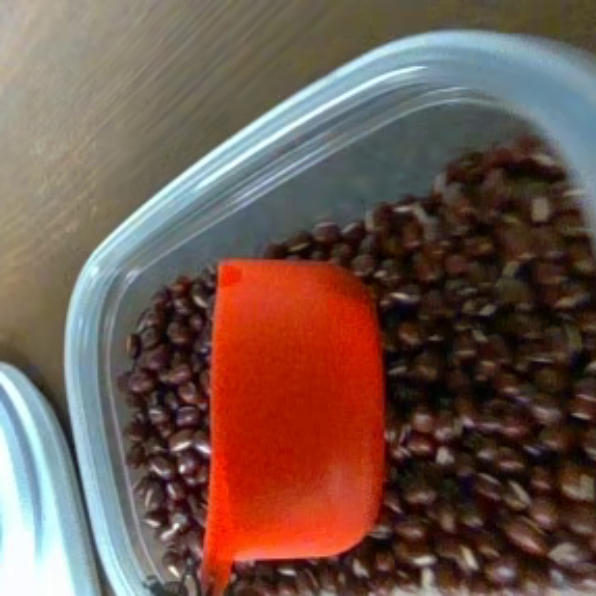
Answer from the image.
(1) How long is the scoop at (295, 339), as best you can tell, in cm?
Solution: 5.6 cm
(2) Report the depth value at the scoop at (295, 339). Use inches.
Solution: 4.8 in
